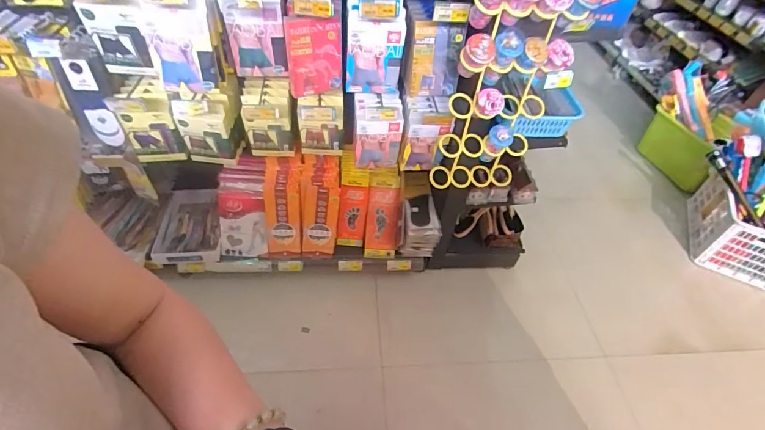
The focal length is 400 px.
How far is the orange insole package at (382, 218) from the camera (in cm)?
144.9
